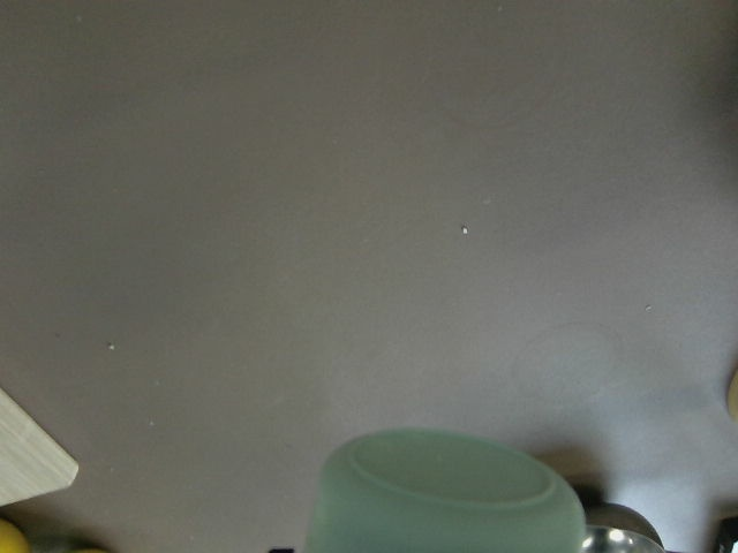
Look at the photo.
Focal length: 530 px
[INFO] the spot at [563, 110] vs the spot at [232, 303] farther: spot at [232, 303]
[INFO] nearer of the spot at [256, 531] and the spot at [716, 127]: spot at [716, 127]
[INFO] more distant of the spot at [126, 536] / the spot at [398, 289]: spot at [126, 536]
[INFO] the spot at [123, 180] depth from viewpoint (millimeters): 242
